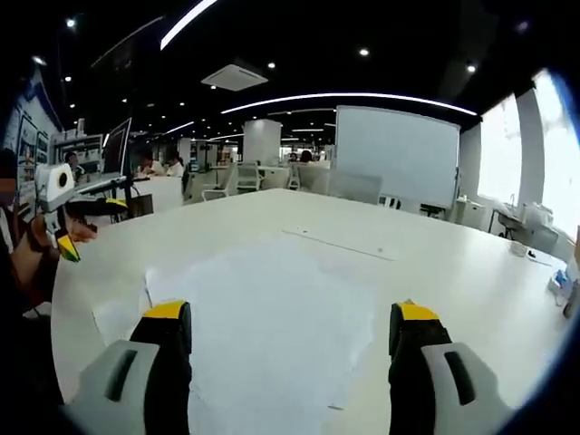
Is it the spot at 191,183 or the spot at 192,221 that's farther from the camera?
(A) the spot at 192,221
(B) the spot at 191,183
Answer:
B
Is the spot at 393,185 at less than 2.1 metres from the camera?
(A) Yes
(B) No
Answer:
A
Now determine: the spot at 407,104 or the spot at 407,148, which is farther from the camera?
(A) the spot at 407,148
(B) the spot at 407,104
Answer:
B
